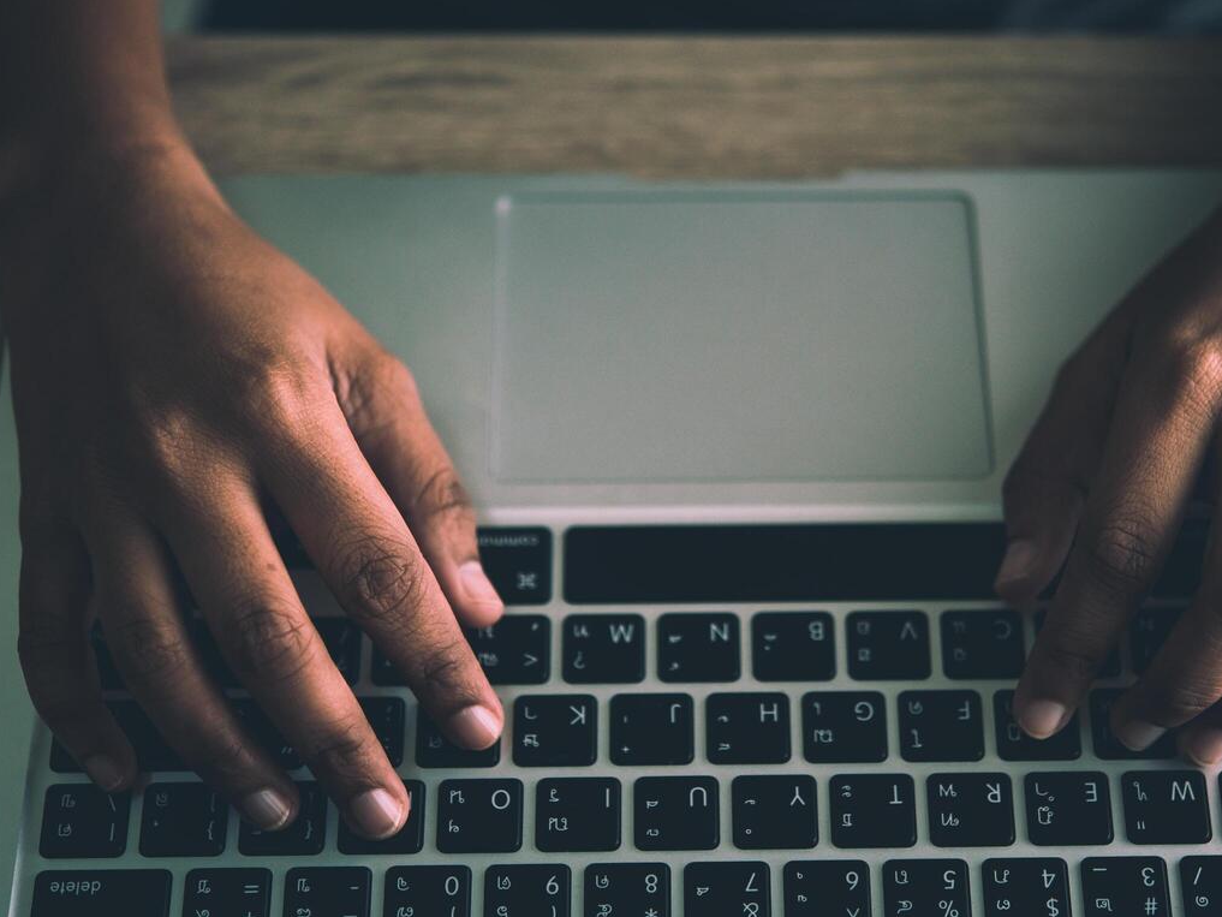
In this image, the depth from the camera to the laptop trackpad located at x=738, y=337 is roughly 29.0 cm.
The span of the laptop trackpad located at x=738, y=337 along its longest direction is 10.6 cm.
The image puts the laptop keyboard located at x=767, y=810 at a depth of 25.1 cm.
